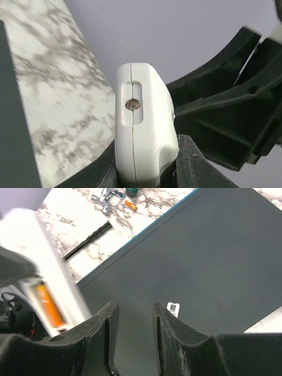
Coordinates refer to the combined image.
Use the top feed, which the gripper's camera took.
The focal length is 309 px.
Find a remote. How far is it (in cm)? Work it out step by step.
Pixel: (143, 138)
Edges: (115, 160), (174, 160)
Size in pixels = 174 − 115 = 59 px
True size ≈ 2.0 cm
Depth = focal length × true size / size in pixels = 309 × 2.0 / 59 = 10.5 cm
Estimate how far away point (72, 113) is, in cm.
61.0
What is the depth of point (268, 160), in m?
0.782
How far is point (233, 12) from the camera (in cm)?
74.9
